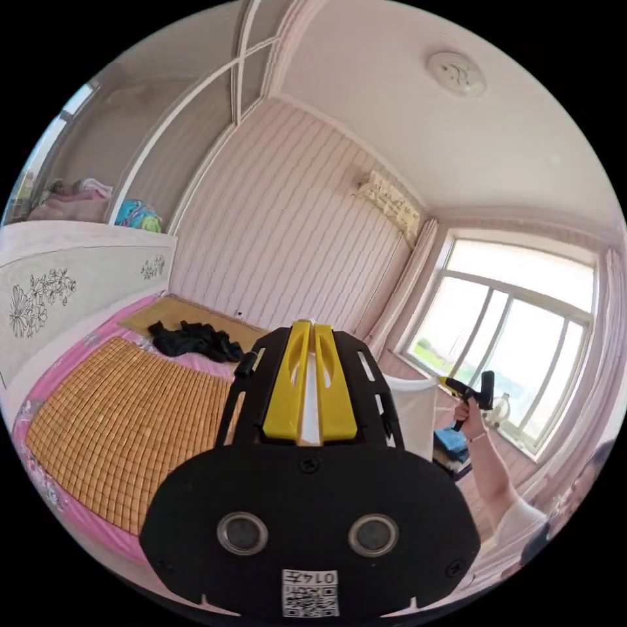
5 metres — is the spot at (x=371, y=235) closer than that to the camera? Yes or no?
yes

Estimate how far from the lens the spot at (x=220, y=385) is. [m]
From the lens, the spot at (x=220, y=385) is about 0.892 metres away.

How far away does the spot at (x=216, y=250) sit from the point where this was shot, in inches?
The camera is separated from the spot at (x=216, y=250) by 66.7 inches.

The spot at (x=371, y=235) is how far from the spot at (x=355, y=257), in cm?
The direct distance between the spot at (x=355, y=257) and the spot at (x=371, y=235) works out to 38.5 centimetres.

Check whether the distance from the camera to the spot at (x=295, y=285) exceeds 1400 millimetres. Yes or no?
yes

